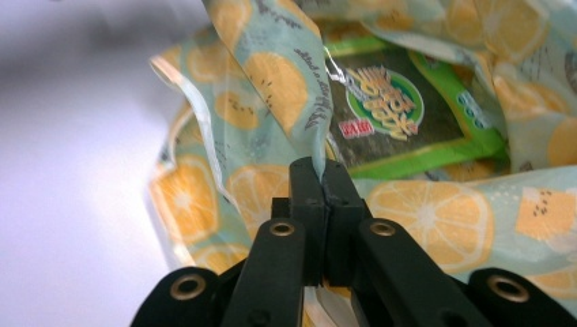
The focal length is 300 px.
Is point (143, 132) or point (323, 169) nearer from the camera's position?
point (323, 169)

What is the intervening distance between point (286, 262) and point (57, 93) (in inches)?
8.17

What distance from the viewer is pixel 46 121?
0.592 feet

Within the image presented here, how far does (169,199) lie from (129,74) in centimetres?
10.2

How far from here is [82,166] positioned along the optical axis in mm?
169

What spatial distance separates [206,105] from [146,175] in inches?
2.13

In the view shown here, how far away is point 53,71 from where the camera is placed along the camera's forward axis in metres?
0.20

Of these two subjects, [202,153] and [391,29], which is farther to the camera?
[391,29]

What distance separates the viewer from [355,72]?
0.20m

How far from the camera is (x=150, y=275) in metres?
0.15

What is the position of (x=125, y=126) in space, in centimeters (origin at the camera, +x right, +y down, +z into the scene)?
(-10.1, -2.3, 18.4)

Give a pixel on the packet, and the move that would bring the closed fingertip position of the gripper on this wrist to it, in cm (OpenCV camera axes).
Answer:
(408, 123), offset (6.6, -3.1, 6.9)

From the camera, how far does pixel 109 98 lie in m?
0.19

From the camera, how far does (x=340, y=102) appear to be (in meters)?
0.18

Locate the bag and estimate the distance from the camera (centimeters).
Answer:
[286, 87], 11.7 centimeters

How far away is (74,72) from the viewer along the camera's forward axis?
0.651 ft

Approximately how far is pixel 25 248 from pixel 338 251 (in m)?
0.16

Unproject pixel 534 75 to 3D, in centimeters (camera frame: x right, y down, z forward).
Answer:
(14.0, -5.0, 16.7)

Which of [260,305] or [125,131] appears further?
[125,131]
